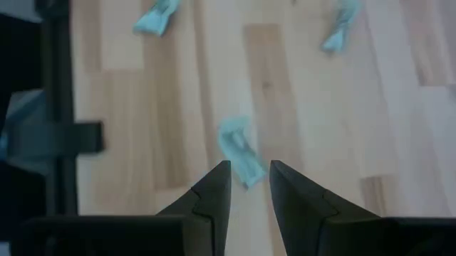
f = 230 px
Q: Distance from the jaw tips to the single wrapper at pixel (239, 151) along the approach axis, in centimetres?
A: 7.2cm
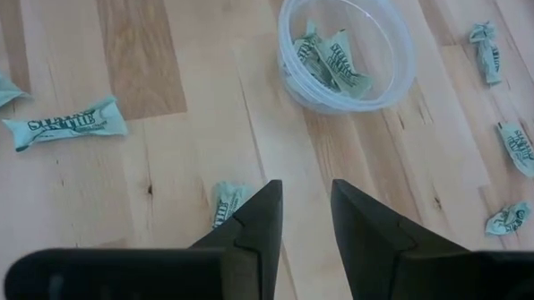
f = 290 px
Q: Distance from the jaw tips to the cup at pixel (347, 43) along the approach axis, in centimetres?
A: 14.7cm
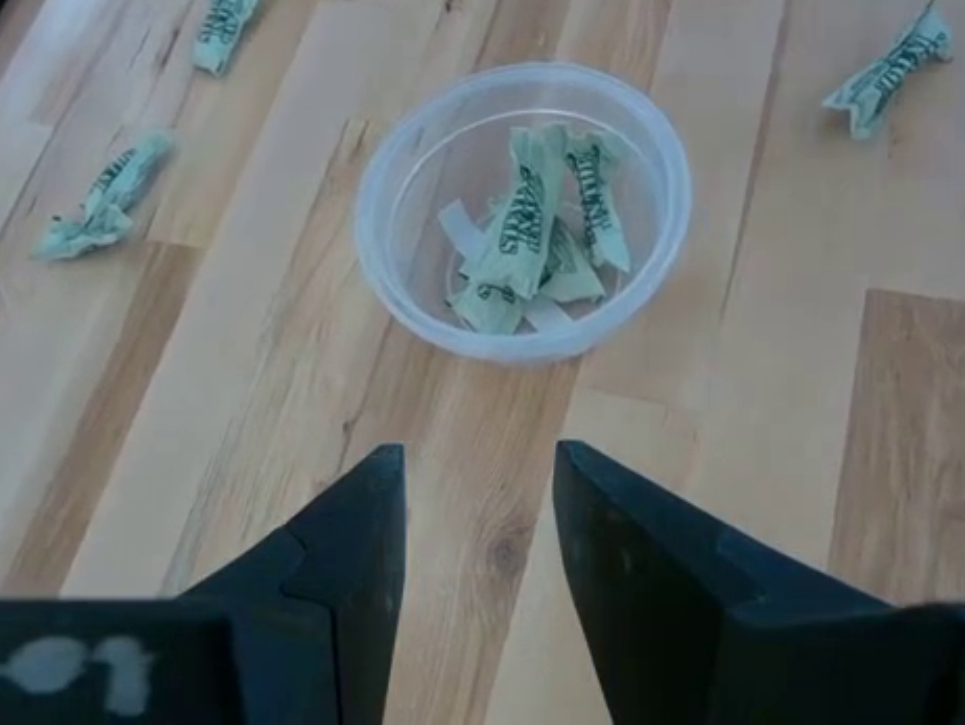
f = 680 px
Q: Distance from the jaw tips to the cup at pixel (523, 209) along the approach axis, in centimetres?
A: 14.2cm
